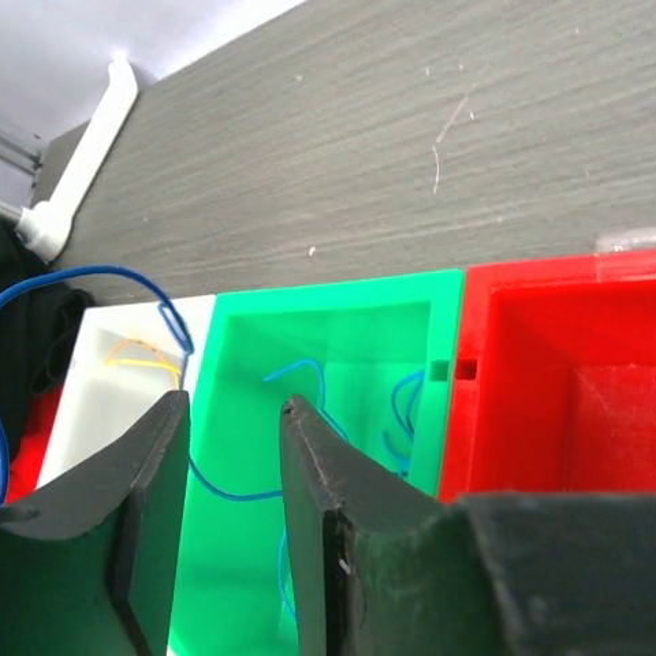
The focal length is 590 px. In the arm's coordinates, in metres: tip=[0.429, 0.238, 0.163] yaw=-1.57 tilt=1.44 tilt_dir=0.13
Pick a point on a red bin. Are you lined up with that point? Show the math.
Red bin: pixel (627, 267)
Where the gripper would land if it went straight down: (474, 506)
Offset right in the image ≈ 0.085 m
Offset up in the image ≈ 0.036 m
Image right, in the arm's axes = (cos(yaw), sin(yaw)) = (cos(-1.57), sin(-1.57)) = (0.001, -1.000)
Image up, in the arm's axes = (-sin(yaw), cos(yaw)) = (1.000, 0.001)
Move = offset right · image right + offset up · image up = 0.085 · (0.001, -1.000) + 0.036 · (1.000, 0.001) = (0.036, -0.085) m
Goal = tip + move = (0.429, 0.238) + (0.036, -0.085) = (0.465, 0.153) m
Length of the move = √(0.036² + (-0.085)²) = 0.092 m
Lined up (within 0.02 m)? 0.092 ≥ 0.02, so no
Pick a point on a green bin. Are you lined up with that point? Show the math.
Green bin: pixel (313, 291)
Where the gripper would land if it went straight down: (474, 506)
Offset right in the image ≈ -0.017 m
Offset up in the image ≈ 0.074 m
Image right, in the arm's axes = (cos(yaw), sin(yaw)) = (cos(-1.57), sin(-1.57)) = (0.001, -1.000)
Image up, in the arm's axes = (-sin(yaw), cos(yaw)) = (1.000, 0.001)
Move = offset right · image right + offset up · image up = -0.017 · (0.001, -1.000) + 0.074 · (1.000, 0.001) = (0.074, 0.017) m
Goal = tip + move = (0.429, 0.238) + (0.074, 0.017) = (0.503, 0.255) m
Length of the move = √(0.074² + 0.017²) = 0.076 m
Lined up (within 0.02 m)? 0.076 ≥ 0.02, so no
